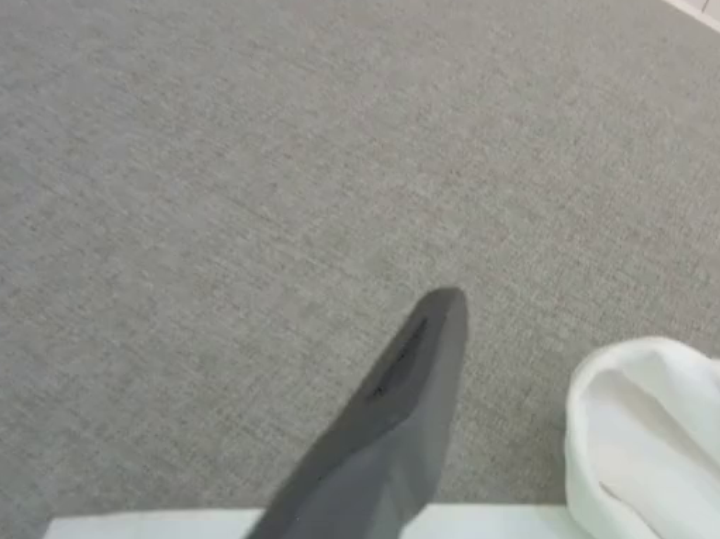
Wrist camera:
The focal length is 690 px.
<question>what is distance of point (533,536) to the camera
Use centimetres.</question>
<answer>~15.4 centimetres</answer>
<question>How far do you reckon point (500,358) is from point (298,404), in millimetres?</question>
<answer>~52 millimetres</answer>
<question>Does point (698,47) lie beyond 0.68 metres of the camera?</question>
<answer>No</answer>
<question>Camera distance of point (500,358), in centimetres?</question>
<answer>~18.4 centimetres</answer>
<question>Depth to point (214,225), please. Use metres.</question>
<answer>~0.211 metres</answer>
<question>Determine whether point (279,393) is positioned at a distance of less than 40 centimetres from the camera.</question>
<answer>Yes</answer>
